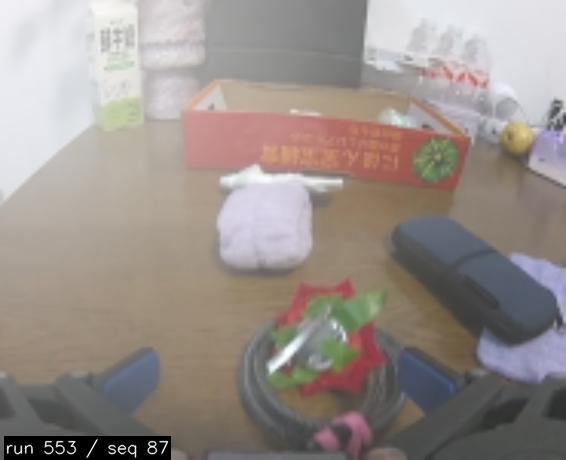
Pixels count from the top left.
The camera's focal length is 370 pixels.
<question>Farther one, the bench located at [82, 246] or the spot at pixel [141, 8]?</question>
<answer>the spot at pixel [141, 8]</answer>
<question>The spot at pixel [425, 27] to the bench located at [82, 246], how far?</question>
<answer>69.7cm</answer>
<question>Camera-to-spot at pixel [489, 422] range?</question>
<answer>7.7cm</answer>
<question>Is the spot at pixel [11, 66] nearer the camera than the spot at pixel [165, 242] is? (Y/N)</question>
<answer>N</answer>
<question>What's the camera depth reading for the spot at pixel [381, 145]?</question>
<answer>39.2cm</answer>
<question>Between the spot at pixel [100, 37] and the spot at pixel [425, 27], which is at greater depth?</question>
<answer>the spot at pixel [425, 27]</answer>
